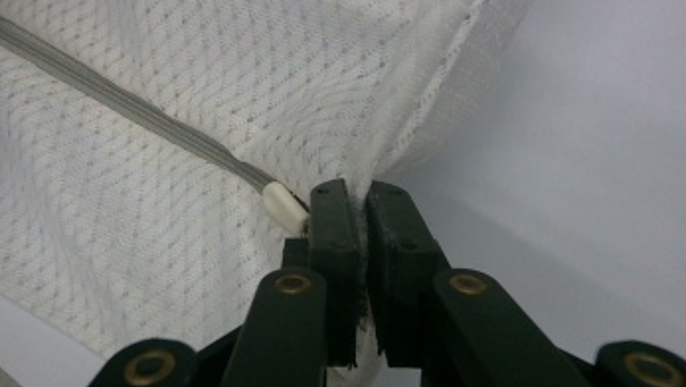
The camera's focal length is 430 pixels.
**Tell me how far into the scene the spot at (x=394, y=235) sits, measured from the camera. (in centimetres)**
Close to 8.0 centimetres.

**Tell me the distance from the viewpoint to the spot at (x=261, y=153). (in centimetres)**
I'd estimate 13.8 centimetres.

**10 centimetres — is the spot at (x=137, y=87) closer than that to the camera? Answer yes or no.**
no

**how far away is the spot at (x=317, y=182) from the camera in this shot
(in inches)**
Estimated at 4.8 inches.

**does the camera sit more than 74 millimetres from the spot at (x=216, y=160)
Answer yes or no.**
yes

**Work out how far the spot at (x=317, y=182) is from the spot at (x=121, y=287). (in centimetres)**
8.0 centimetres

